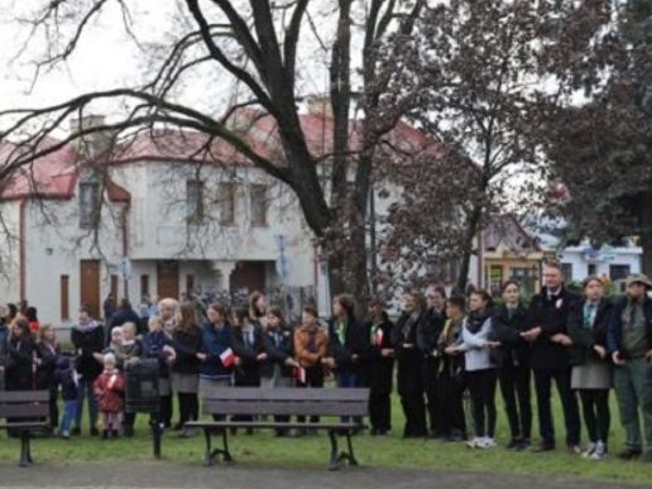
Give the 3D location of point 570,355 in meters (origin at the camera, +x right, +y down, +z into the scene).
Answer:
(2.85, 1.31, 15.57)

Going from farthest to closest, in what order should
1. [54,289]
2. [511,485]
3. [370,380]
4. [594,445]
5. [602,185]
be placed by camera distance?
[54,289] → [602,185] → [370,380] → [594,445] → [511,485]

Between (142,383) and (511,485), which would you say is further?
(142,383)

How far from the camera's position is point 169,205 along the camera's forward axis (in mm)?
28818

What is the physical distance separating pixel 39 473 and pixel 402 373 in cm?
565

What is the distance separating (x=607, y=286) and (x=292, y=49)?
1214cm

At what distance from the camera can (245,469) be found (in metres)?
14.6

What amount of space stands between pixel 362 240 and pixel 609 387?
253 inches

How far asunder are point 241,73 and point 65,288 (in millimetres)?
35489

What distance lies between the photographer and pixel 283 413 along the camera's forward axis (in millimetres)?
15030

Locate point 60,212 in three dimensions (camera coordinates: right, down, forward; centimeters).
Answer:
(-1187, -142, 5741)

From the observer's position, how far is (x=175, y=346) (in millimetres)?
18612

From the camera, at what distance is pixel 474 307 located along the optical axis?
16846 millimetres

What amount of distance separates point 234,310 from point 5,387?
3908 millimetres

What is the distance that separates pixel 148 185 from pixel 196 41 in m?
34.7

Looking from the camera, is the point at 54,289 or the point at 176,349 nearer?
the point at 176,349

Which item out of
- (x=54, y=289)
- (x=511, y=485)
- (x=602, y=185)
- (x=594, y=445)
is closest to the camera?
(x=511, y=485)

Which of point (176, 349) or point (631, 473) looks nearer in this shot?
point (631, 473)

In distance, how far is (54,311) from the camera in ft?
192

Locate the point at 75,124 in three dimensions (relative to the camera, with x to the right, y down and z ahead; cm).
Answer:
(-494, -238, 2542)

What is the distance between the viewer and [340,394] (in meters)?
14.6

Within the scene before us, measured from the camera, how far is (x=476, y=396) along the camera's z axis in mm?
16836

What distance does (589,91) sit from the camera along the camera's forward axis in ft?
65.5
